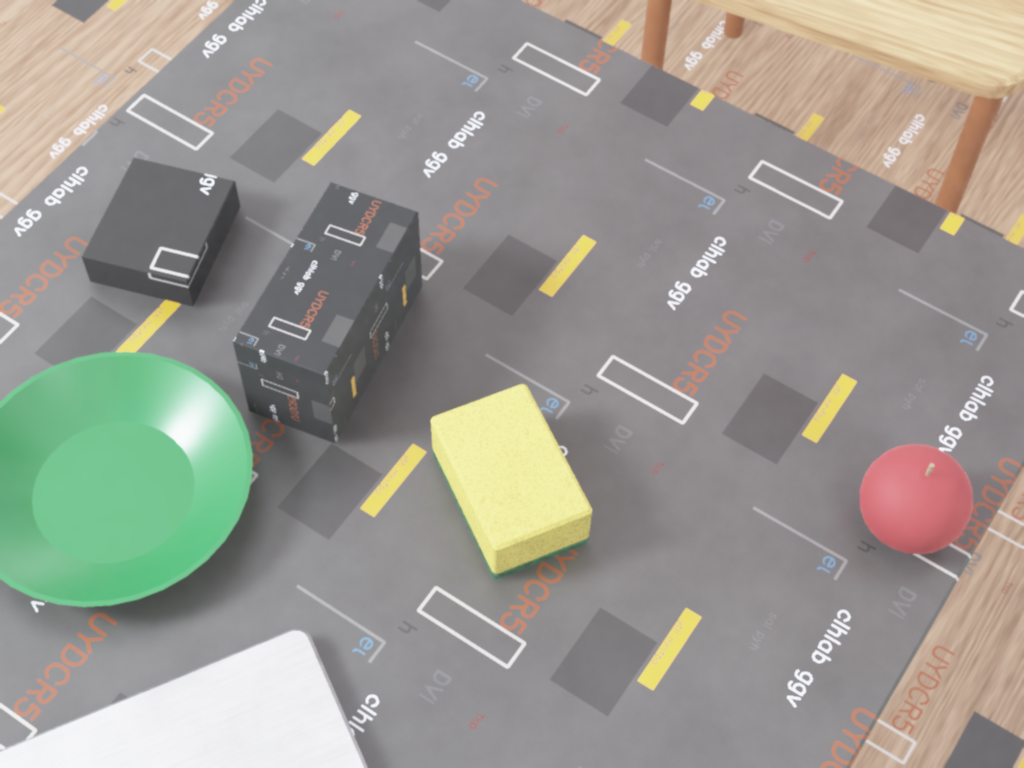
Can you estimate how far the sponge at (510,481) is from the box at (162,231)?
about 0.277 m

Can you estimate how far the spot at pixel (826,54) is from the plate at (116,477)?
about 1.665 m

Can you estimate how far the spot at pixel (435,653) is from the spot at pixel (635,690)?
about 0.109 m

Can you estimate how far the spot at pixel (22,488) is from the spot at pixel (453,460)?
about 0.246 m

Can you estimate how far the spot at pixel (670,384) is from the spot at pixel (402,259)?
about 0.176 m

